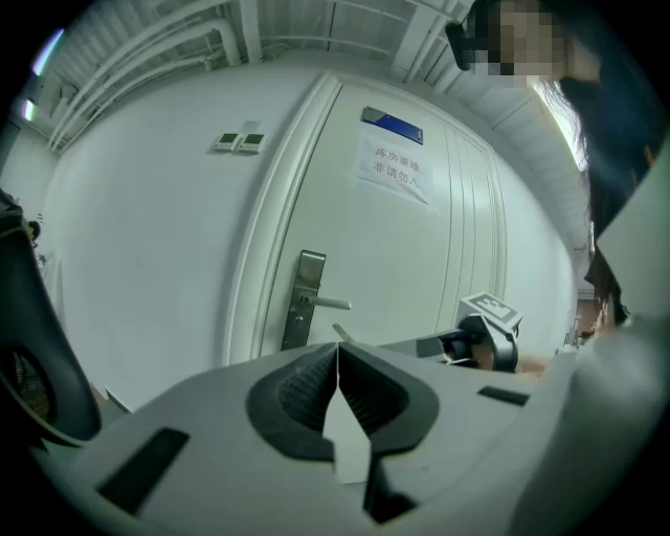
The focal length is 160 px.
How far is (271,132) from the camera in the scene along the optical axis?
475 mm

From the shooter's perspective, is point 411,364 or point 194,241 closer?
point 411,364

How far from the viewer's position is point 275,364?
0.234 ft

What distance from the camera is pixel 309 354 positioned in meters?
0.086

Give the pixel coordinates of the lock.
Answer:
(305, 303)

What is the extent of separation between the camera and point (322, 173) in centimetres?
48.9

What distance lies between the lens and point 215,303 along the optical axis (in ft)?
1.341

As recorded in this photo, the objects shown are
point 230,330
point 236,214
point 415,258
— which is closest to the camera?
point 230,330

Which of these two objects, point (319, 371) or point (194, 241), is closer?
point (319, 371)

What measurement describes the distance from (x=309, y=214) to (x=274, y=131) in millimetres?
391

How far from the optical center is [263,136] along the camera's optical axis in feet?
1.531

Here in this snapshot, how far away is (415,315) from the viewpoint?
50.1cm

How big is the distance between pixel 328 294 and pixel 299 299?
84 millimetres

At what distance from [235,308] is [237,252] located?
0.162m

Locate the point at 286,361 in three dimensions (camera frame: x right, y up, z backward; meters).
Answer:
(-0.027, -0.051, -0.075)

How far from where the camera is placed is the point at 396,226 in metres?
0.512

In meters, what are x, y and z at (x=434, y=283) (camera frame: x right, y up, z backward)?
(0.362, -0.060, -0.522)

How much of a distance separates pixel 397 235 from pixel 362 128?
480 millimetres
